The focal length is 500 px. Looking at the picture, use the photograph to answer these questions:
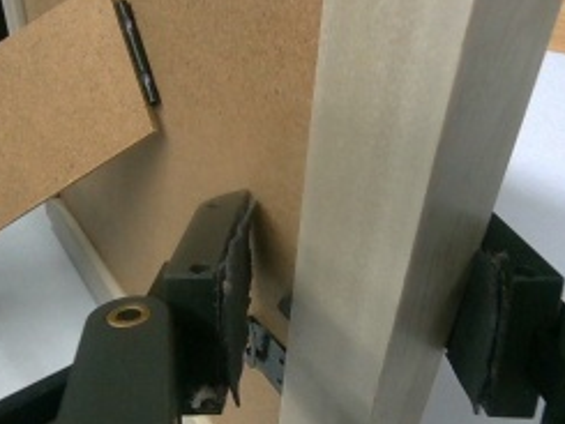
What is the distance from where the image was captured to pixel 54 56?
0.163 metres

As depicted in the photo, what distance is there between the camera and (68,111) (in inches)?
6.46

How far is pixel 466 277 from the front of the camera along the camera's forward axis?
8.2cm

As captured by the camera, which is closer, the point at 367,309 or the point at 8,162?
the point at 367,309

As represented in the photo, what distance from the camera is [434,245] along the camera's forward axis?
0.068 meters

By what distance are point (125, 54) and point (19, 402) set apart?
0.115 meters

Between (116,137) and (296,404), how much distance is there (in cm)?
10.6

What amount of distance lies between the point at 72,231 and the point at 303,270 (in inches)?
8.37

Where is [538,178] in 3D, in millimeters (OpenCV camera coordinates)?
(116, -15, 225)

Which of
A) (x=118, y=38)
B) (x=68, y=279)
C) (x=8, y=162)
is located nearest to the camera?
(x=118, y=38)

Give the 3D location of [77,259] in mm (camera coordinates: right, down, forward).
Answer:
(-108, 25, 265)

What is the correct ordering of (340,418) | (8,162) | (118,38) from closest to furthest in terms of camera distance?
(340,418) → (118,38) → (8,162)

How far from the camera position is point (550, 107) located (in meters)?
0.254

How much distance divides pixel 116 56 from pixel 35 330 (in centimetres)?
15.9

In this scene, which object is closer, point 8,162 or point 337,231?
point 337,231

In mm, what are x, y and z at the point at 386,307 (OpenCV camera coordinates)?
(15, 13, 70)

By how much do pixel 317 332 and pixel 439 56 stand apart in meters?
0.049

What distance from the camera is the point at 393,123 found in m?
0.061

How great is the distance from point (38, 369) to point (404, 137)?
0.751ft

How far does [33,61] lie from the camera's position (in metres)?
0.165

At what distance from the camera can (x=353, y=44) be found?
6.1cm

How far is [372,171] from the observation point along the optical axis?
0.214 feet

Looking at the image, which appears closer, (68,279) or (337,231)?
(337,231)
